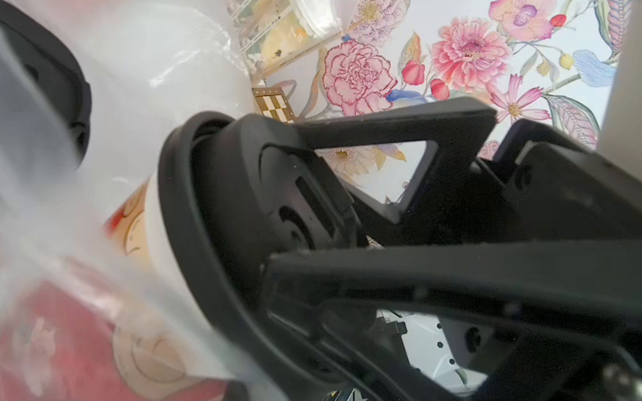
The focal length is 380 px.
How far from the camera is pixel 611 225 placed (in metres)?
0.10

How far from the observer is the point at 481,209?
5.96 inches

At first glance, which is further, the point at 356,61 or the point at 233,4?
the point at 356,61

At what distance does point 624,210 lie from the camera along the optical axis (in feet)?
0.32

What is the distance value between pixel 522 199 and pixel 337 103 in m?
0.69

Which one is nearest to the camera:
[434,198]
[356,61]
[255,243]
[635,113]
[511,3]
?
[255,243]

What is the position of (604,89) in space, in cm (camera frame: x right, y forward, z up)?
(41.3, 65.6, 15.8)

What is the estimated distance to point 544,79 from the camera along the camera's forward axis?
0.68m

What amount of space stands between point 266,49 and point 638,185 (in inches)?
22.69

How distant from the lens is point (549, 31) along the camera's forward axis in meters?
0.66

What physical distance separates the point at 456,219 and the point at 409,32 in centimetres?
64.3

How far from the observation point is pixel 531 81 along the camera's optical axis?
26.79 inches

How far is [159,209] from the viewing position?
0.292 feet

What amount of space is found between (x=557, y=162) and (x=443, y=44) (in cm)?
65.7

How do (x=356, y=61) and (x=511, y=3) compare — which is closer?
(x=511, y=3)

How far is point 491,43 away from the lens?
68.7 centimetres

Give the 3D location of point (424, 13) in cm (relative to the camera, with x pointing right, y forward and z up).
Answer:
(17.4, 70.8, 31.3)

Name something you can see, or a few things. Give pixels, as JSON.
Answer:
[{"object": "black-lidded red cup", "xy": [65, 372]}]
